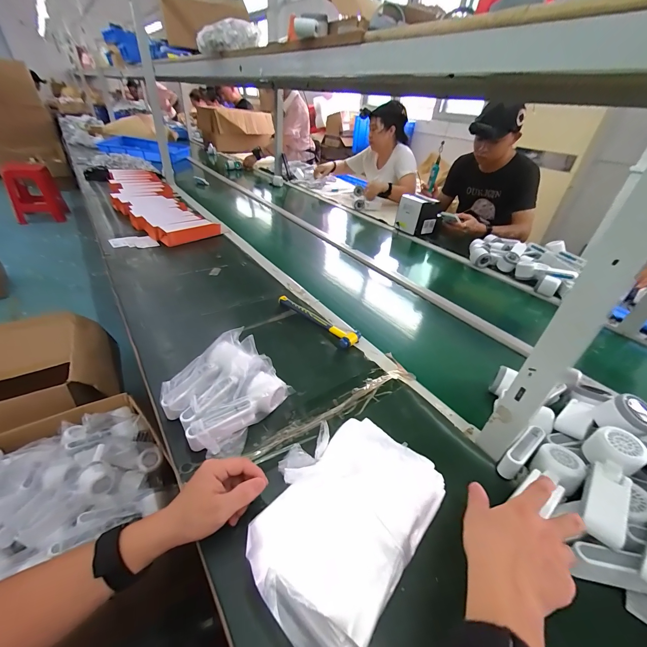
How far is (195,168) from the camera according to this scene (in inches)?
86.18

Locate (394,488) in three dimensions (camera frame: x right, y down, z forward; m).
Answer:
(0.090, 0.210, 0.387)

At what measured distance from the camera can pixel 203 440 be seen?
438 mm

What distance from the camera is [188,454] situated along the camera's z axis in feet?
1.475

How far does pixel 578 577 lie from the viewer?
1.173ft

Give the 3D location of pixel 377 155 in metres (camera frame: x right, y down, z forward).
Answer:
(0.325, -1.018, 1.836)

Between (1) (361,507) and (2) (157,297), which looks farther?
(2) (157,297)

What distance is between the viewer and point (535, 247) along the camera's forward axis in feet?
3.667

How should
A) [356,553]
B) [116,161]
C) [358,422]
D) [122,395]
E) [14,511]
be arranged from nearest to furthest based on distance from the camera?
1. [356,553]
2. [358,422]
3. [14,511]
4. [122,395]
5. [116,161]

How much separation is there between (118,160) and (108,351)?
1473 mm

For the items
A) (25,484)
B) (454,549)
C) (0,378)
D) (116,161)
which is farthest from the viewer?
(116,161)

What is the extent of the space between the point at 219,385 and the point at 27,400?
30.68 inches

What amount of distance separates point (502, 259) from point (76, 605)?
1280 millimetres

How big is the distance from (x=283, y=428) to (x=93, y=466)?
1.582 feet

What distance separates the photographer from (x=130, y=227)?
120.8 cm

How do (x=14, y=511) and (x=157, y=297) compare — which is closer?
(x=14, y=511)

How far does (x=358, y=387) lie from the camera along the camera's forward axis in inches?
23.08

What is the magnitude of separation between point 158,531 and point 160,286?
2.187 ft

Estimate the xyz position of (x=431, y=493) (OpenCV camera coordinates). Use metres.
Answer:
(0.141, 0.220, 0.392)

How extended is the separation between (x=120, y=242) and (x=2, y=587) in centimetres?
98.4

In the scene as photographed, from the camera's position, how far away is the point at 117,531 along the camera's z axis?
1.108 ft

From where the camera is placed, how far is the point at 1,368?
1.056 meters

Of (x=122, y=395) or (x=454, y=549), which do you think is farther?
(x=122, y=395)
